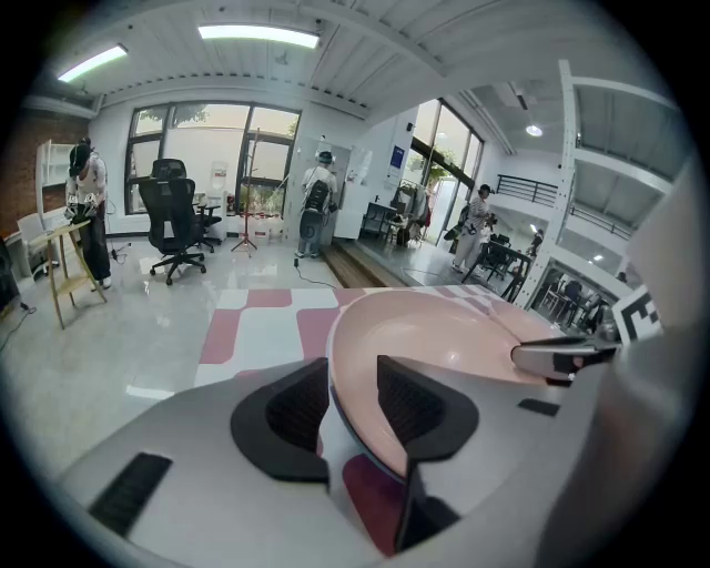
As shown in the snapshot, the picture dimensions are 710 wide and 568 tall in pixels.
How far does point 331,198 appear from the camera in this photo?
2115mm

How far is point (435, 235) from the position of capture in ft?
17.82

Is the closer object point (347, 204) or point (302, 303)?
point (302, 303)

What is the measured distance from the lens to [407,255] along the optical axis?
300.1cm

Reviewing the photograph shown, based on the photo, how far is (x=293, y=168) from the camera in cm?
225.4

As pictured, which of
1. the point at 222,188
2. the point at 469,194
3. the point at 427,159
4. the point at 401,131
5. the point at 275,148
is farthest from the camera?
the point at 469,194

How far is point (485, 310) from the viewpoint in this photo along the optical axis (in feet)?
1.20

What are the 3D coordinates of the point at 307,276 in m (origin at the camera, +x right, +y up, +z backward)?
(-0.550, 0.019, -2.002)

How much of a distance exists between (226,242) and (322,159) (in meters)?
2.03

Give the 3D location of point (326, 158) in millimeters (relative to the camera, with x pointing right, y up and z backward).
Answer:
(-369, 1704, -2053)

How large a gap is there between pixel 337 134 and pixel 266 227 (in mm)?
2185

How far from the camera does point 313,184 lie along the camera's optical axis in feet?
6.39

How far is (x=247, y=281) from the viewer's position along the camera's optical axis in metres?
1.61

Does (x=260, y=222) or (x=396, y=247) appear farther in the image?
(x=396, y=247)

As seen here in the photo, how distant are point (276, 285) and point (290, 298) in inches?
63.70

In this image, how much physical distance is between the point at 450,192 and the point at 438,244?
6.028 ft

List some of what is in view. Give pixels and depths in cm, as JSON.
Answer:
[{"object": "large plate", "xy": [444, 332], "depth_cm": 16.4}]

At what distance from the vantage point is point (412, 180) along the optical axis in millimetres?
3960
